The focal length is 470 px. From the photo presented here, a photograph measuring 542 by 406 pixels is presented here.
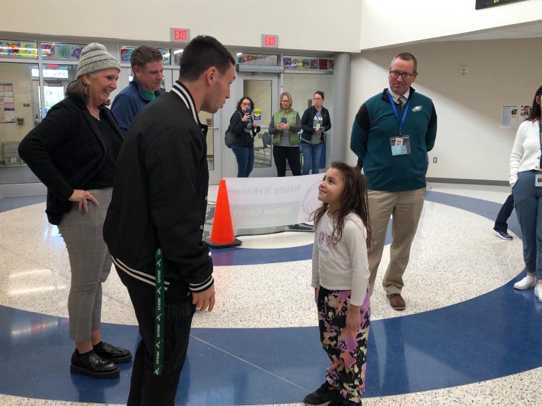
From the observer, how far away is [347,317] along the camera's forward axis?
215 cm

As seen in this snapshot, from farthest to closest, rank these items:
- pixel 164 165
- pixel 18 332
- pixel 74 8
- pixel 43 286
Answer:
pixel 74 8, pixel 43 286, pixel 18 332, pixel 164 165

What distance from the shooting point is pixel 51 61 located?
8.51m

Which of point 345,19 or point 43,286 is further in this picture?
point 345,19

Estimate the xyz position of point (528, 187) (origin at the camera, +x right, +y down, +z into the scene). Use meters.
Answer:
(2.10, -0.12, 3.87)

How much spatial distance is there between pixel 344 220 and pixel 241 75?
8348 mm

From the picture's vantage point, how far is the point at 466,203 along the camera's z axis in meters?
7.92

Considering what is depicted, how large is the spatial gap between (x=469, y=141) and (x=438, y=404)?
27.2 ft

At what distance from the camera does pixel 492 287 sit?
4.11 metres

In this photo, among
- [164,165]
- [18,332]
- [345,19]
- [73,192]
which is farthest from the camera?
[345,19]

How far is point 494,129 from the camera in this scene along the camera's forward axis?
9524 millimetres

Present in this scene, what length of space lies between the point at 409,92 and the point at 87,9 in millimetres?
6850

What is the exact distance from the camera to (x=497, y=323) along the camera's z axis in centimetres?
341

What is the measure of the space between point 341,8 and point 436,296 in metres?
7.81

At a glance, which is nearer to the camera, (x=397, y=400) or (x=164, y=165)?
(x=164, y=165)

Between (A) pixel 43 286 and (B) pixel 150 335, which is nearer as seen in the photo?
(B) pixel 150 335

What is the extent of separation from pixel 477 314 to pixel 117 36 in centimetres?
756

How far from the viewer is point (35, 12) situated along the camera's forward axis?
7.89m

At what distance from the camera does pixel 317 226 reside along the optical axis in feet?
7.46

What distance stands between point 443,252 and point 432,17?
5.06 m

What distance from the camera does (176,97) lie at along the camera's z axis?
1.65 meters

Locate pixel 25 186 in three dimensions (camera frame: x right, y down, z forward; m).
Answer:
(-4.53, -0.30, 8.64)

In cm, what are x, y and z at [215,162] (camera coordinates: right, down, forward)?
(-118, -86, 1000)
